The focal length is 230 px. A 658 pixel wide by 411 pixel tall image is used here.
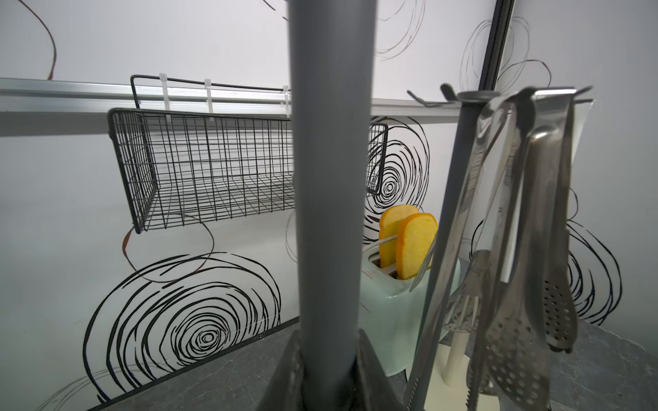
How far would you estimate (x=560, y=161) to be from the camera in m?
0.136

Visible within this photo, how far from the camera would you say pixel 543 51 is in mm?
544

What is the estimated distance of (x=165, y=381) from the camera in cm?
38.7

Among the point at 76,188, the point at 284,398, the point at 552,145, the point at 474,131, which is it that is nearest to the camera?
the point at 284,398

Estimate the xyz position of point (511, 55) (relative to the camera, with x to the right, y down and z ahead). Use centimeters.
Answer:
(48.0, -37.1, 59.6)

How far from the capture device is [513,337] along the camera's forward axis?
150mm

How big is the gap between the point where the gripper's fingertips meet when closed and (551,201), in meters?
0.148

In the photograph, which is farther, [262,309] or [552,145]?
[262,309]

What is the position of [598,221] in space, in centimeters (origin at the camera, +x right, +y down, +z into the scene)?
(60.3, 2.7, 50.8)

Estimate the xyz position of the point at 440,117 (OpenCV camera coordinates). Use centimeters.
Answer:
(30.0, -22.3, 60.8)

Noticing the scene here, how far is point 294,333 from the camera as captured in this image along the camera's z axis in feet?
0.285

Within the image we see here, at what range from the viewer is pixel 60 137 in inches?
10.97

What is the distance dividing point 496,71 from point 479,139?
0.666 metres

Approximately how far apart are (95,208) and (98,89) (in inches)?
5.96

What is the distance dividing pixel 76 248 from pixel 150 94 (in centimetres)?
22.8

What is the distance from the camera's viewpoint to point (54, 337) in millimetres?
328

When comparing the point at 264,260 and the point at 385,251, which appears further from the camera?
the point at 264,260

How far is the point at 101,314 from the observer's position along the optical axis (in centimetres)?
35.1

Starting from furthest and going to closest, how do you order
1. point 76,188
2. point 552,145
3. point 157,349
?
point 157,349, point 76,188, point 552,145

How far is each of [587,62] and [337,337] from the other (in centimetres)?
76.6

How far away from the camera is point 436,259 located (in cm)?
19.9

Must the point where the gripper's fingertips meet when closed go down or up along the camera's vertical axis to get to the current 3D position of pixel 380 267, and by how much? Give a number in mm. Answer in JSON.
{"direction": "down", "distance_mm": 55}

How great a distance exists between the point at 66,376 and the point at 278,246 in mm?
360

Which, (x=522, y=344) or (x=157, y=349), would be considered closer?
(x=522, y=344)

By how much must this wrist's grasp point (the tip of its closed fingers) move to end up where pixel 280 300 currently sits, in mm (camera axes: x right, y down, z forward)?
(-103, 144, 420)

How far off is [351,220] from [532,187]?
0.454ft

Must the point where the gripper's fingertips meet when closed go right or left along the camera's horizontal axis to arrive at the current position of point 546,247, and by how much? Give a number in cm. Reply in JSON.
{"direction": "right", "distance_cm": 13.4}
